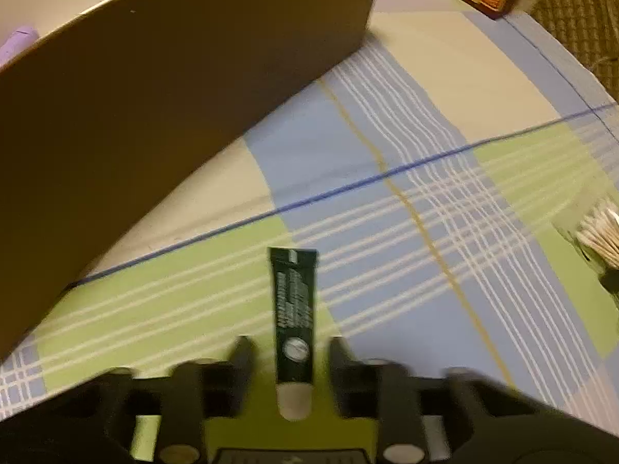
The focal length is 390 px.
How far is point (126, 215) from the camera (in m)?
0.175
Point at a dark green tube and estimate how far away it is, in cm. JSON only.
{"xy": [293, 307], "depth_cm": 17.5}
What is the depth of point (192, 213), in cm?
19.3
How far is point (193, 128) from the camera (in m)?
0.175
